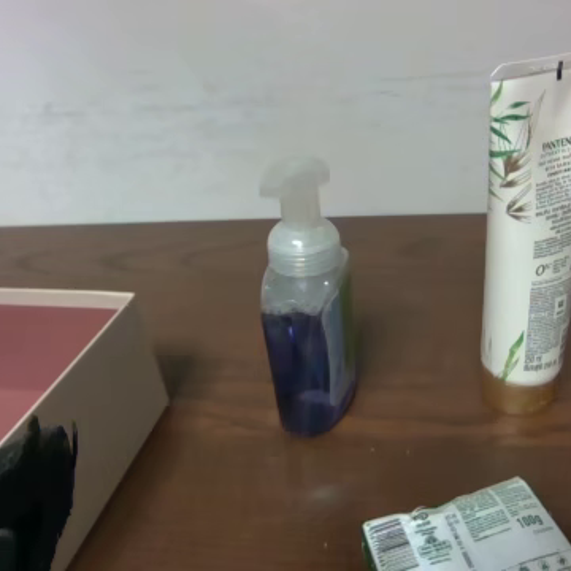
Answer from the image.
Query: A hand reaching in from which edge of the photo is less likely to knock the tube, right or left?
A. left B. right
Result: A. left
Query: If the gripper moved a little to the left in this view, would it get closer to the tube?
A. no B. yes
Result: A. no
